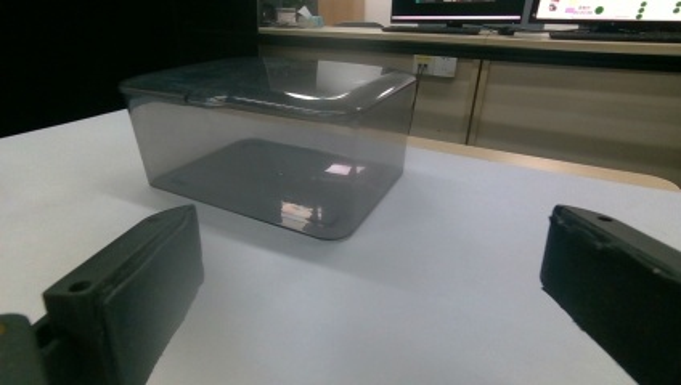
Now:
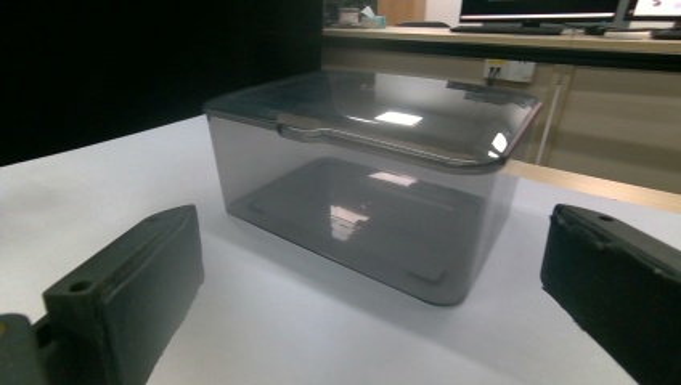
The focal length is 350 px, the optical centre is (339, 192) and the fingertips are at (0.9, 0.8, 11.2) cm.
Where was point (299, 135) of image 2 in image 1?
[201, 102]
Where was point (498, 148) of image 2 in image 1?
[363, 104]
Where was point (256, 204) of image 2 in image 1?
[179, 178]
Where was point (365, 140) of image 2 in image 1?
[258, 103]
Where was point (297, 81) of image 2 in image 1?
[212, 64]
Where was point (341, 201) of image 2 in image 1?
[258, 171]
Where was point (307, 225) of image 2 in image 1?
[225, 191]
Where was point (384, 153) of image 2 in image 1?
[273, 111]
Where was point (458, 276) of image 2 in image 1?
[346, 217]
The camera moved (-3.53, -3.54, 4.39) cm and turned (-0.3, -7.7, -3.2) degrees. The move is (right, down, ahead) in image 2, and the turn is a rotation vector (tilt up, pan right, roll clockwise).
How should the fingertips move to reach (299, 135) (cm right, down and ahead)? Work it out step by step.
Same point in image 1: (201, 102)
Lens distortion: small
Without the rotation = (201, 102) rotated by (0.3, 7.7, 3.2) degrees = (258, 98)
Shift in x = 258 - 299 = -41 px
Pixels from centre = 258 - 339 = -81 px
Depth = (focal length · move right - pixels from centre · move ahead) / shift = (350 · (-3.53) - (-81) · 4.39) / (-41) = (-1235.5 - (-355.59)) / (-41) = -879.91 / (-41) = 21.5 cm
Right of the camera = (x - centre x) · depth / focal length = (299 - 339) · 21.5 / 350 = -2.5 cm
Down from the camera = (y - centre y) · depth / focal length = (135 - 192) · 21.5 / 350 = -3.5 cm
From the fingertips = (right, down, depth) - fingertips = (-2.5, -3.5, 21.5) - (0.9, 0.8, 11.2) = (-3.4, -4.3, 10.3) cm
Between the fingers? no
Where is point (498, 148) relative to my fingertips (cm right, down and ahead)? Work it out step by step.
Same point in image 1: (363, 104)
Lens distortion: small
Without the rotation = (363, 104) rotated by (0.3, 7.7, 3.2) degrees = (416, 103)
Shift in x = 416 - 498 = -82 px
Pixels from centre = 416 - 339 = 77 px
Depth = (focal length · move right - pixels from centre · move ahead) / shift = (350 · (-3.53) - 77 · 4.39) / (-82) = (-1235.5 - 338.03) / (-82) = -1573.53 / (-82) = 19.2 cm
Right of the camera ≈ 8.9 cm
Down from the camera ≈ -2.5 cm
From the fingertips = (right, down, depth) - fingertips = (8.9, -2.5, 19.2) - (0.9, 0.8, 11.2) = (8.0, -3.3, 8.0) cm
Between the fingers? no
